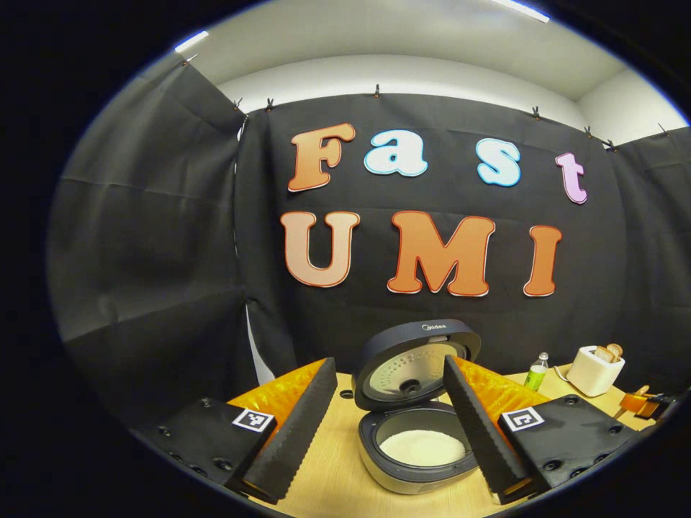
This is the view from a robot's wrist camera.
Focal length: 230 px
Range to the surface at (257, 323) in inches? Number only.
39.2

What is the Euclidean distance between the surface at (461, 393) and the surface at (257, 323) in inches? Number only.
41.6

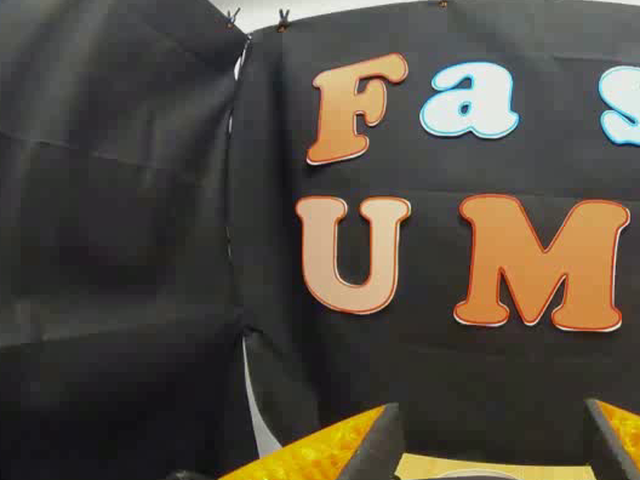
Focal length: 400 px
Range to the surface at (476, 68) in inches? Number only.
31.9

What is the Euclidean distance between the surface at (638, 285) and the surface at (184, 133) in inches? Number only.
47.2

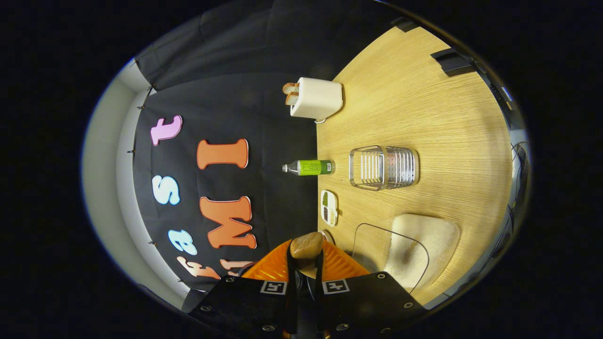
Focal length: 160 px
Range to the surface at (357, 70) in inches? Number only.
13.2

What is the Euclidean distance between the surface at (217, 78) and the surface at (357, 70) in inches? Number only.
31.9

